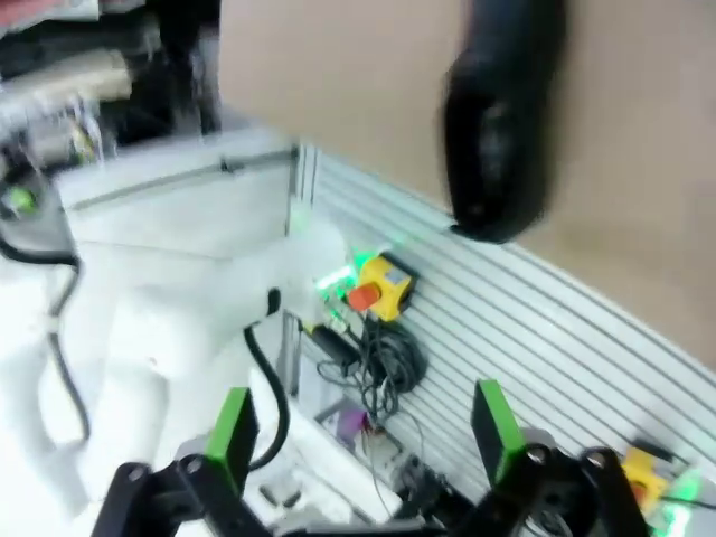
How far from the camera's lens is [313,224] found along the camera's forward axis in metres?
0.73

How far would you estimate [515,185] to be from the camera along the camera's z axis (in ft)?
0.83

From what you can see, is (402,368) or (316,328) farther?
(316,328)

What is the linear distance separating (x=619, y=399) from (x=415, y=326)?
35.2 cm

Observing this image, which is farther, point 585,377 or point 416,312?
point 416,312

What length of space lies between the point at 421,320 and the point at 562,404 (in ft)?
0.87

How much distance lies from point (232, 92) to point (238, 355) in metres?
0.65

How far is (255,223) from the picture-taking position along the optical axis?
3.070ft

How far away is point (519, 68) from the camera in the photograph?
22.2cm

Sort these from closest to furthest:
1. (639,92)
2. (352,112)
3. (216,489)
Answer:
1. (216,489)
2. (639,92)
3. (352,112)

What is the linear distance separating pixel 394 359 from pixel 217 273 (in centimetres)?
34.2

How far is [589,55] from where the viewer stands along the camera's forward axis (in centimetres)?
23.8

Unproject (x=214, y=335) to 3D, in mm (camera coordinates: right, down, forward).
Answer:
(-203, 83, 546)

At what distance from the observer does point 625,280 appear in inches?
11.07

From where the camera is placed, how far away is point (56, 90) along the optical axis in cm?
114.8

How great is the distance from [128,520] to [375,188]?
0.60m

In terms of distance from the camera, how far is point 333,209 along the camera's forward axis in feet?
2.38

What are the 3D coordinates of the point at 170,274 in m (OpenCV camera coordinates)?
(-0.404, -0.003, 0.814)

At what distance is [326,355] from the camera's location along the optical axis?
2.901 feet

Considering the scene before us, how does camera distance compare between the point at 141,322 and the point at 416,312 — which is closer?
the point at 141,322

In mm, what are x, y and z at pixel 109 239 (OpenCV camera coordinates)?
(-525, -76, 745)

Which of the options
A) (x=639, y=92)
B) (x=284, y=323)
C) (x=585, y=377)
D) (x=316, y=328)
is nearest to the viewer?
(x=639, y=92)

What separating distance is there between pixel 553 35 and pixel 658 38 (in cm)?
8.2
